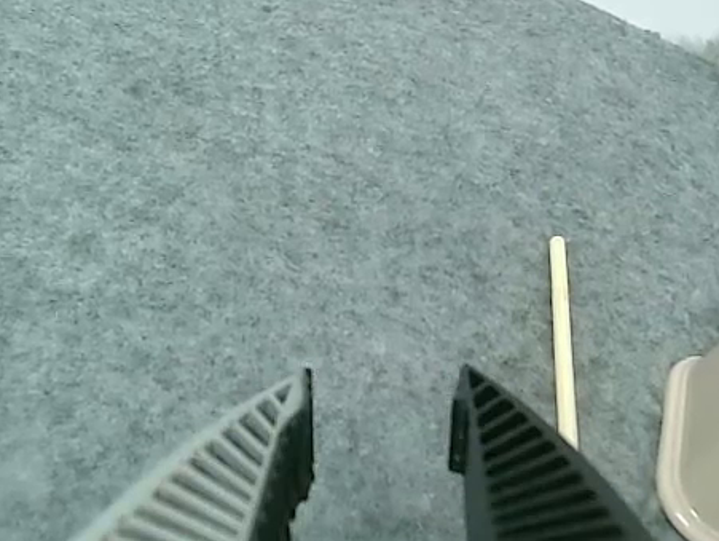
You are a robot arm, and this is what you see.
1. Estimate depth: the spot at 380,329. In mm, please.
236 mm
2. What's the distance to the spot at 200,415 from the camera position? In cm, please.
20.6 cm
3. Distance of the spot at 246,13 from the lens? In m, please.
0.315 m
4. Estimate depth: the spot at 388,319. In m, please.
0.239 m
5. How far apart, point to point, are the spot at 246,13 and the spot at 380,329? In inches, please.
6.4 in
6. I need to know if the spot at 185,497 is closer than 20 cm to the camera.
yep
